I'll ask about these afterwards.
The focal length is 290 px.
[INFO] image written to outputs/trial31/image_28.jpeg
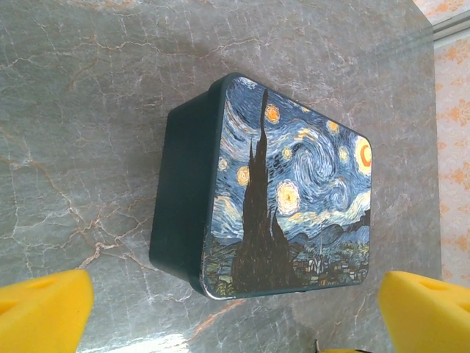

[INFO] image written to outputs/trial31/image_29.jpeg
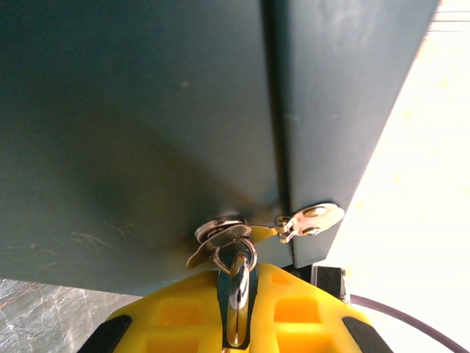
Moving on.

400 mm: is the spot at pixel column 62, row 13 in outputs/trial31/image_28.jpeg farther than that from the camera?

No.

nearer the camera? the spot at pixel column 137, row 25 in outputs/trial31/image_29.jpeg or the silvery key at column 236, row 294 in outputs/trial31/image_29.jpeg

spot at pixel column 137, row 25 in outputs/trial31/image_29.jpeg

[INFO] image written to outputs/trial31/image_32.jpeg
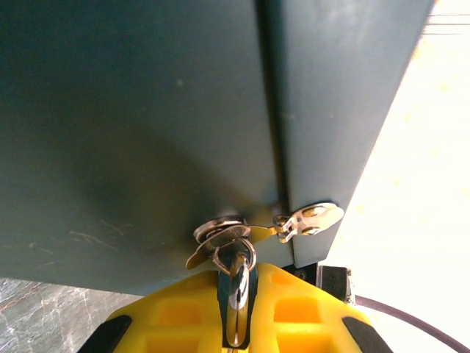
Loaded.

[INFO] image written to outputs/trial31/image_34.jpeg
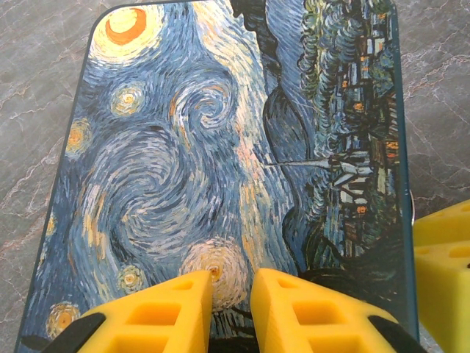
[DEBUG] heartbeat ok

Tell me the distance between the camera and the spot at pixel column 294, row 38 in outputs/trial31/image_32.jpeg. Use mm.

39

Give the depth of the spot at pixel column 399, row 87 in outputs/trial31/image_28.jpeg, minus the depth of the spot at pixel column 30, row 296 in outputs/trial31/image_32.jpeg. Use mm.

365

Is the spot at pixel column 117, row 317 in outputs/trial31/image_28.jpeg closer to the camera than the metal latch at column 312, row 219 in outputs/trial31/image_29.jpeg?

No.

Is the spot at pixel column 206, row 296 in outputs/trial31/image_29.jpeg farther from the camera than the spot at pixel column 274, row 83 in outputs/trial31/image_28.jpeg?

No.

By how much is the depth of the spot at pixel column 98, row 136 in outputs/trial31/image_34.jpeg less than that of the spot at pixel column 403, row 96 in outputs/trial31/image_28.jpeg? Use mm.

390

